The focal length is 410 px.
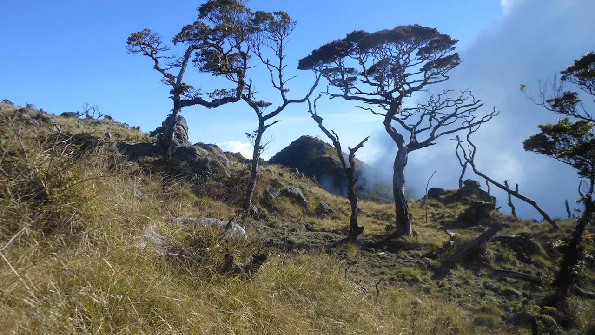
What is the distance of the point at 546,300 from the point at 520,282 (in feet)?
5.68

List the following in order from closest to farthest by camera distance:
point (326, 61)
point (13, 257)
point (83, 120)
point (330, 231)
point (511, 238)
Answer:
point (13, 257) → point (511, 238) → point (330, 231) → point (326, 61) → point (83, 120)

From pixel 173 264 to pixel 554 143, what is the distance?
681 inches

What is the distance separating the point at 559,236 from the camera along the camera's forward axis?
12734 millimetres

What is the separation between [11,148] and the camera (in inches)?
161

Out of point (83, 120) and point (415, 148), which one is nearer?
point (415, 148)

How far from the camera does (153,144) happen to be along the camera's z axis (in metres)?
16.9

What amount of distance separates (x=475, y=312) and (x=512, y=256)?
158 inches

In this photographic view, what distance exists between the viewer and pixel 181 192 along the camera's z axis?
7.77 metres

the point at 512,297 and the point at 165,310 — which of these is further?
the point at 512,297

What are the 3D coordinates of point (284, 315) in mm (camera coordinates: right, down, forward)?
(-124, 1435, 3928)

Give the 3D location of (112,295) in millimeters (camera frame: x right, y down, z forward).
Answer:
(-1384, 957, 3027)

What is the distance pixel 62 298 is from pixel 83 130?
20.8 metres

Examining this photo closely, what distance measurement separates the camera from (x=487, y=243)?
35.1 ft

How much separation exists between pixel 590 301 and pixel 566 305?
3.13 ft

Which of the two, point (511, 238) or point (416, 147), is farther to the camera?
point (416, 147)

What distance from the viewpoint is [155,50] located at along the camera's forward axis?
691 inches

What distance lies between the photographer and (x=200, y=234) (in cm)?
499

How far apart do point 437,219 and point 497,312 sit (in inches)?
413

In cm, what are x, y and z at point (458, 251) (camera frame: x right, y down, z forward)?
(415, 216, 1047)

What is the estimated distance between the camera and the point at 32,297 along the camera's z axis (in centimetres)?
276

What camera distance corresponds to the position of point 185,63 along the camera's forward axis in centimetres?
1767

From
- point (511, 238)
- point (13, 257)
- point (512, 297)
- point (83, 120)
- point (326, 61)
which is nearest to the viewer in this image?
point (13, 257)
